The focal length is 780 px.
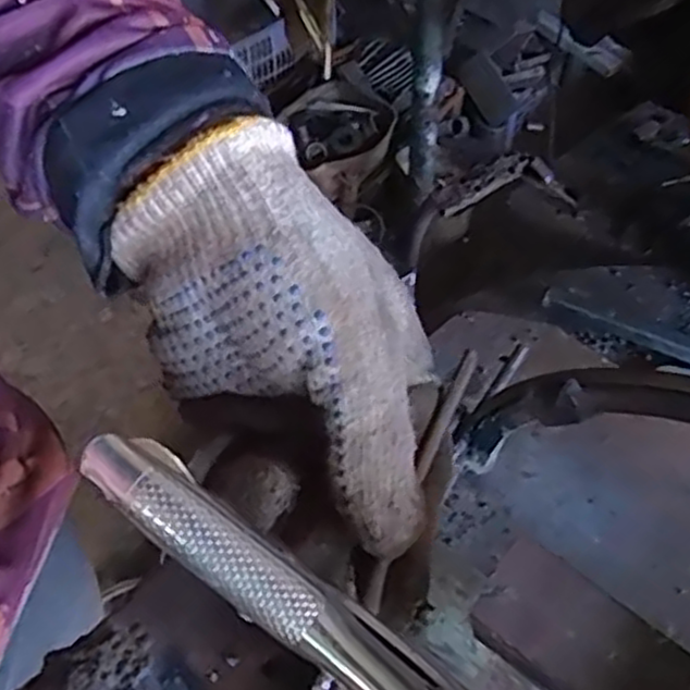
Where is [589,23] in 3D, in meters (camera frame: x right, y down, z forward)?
(0.140, -0.185, 0.437)

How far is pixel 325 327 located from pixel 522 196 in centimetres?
32.7

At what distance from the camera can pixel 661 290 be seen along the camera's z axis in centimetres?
45.4

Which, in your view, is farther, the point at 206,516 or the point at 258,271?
the point at 258,271

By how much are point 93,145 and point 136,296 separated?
1.208m

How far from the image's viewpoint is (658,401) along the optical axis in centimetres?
23.9

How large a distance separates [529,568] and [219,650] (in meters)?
0.136

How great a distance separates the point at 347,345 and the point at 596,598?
9.3 centimetres

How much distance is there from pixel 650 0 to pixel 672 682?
1.116 ft

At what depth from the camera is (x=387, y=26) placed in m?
1.716

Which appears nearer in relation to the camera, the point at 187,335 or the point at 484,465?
the point at 187,335

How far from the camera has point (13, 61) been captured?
27.2cm

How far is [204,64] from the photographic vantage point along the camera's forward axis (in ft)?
0.845

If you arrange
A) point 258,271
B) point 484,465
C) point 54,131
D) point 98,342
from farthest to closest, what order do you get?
point 98,342 > point 484,465 > point 54,131 > point 258,271

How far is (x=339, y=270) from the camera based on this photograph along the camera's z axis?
23.0 centimetres

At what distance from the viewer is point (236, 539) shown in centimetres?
18.3

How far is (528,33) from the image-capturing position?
5.579ft

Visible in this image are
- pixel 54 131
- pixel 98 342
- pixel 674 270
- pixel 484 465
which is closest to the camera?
pixel 54 131

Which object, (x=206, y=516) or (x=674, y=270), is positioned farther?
(x=674, y=270)

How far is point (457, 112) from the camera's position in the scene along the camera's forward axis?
5.641 feet

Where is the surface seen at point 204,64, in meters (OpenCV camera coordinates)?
(-0.046, -0.093, 0.257)

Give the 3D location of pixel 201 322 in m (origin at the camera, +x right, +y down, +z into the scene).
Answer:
(-0.045, -0.007, 0.251)

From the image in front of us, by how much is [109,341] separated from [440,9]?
79.6cm
